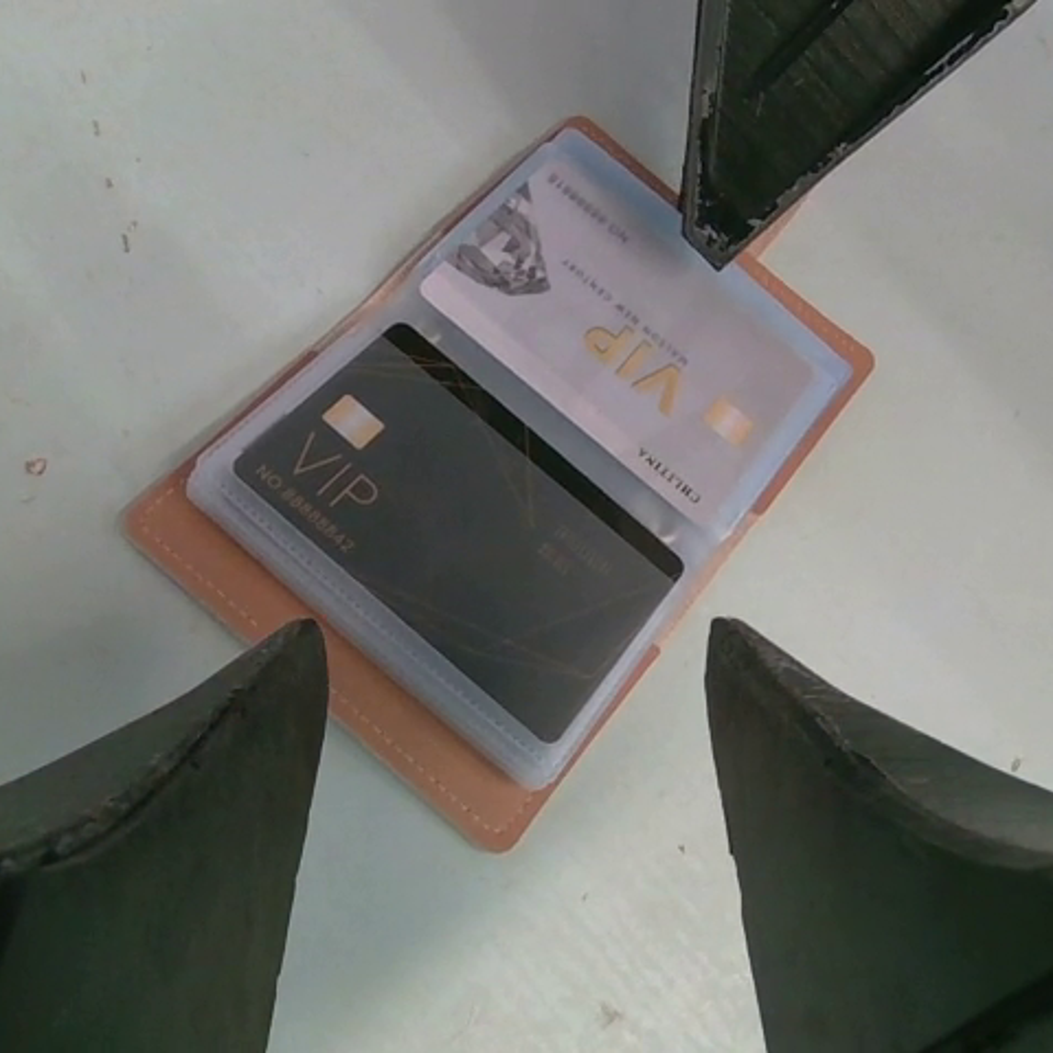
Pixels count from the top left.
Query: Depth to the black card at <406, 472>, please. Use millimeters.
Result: About 199 mm from the camera.
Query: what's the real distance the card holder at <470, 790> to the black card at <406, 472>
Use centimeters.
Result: About 6.7 cm.
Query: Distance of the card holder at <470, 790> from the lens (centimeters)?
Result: I'd say 19.1 cm.
